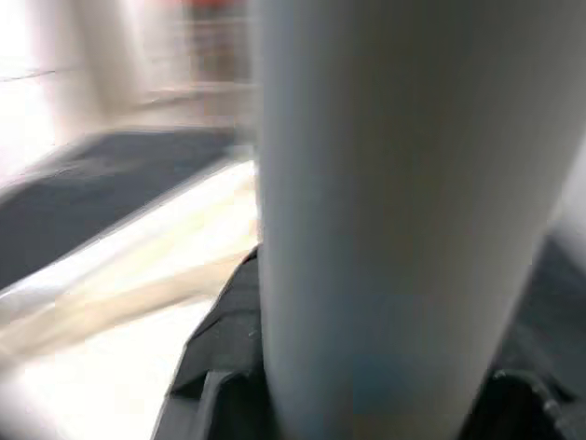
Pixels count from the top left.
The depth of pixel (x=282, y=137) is 4.9 centimetres.
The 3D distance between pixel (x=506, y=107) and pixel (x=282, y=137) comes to 2.6 centimetres.
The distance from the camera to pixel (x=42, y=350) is 30.5 centimetres.
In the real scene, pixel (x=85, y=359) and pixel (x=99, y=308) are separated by 5.4 centimetres, point to point.
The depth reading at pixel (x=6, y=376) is 28.8 centimetres.
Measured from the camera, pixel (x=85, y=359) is 29.9 centimetres away.
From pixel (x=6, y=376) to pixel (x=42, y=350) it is 2.6 centimetres.
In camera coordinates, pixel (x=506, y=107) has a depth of 4.0 centimetres.
